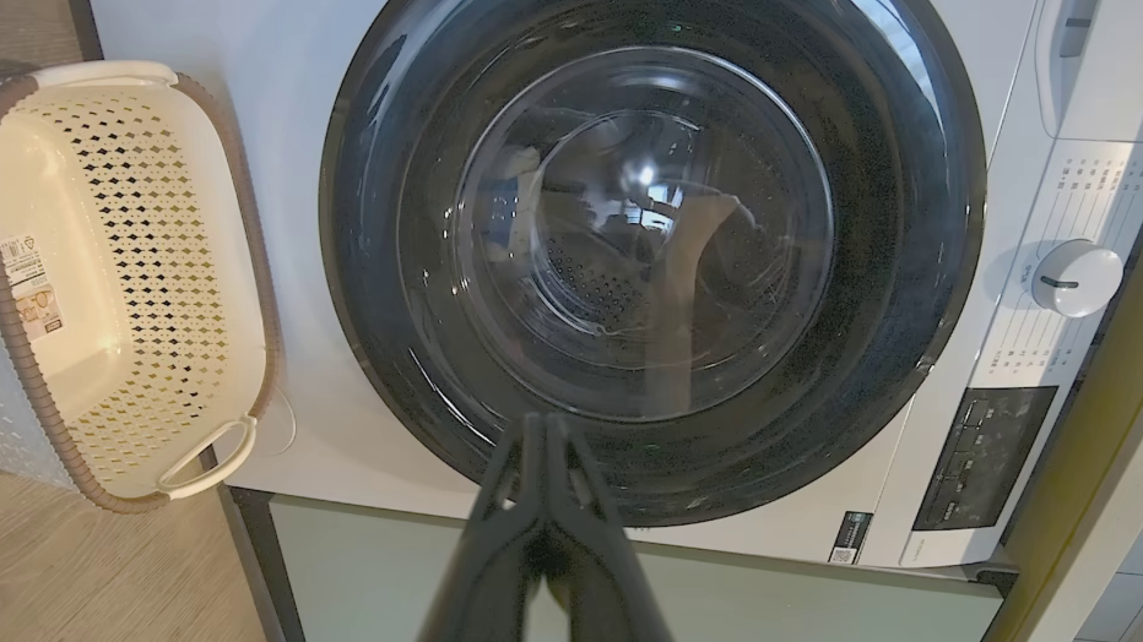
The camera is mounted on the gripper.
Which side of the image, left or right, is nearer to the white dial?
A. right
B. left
A
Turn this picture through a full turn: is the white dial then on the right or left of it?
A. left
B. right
B
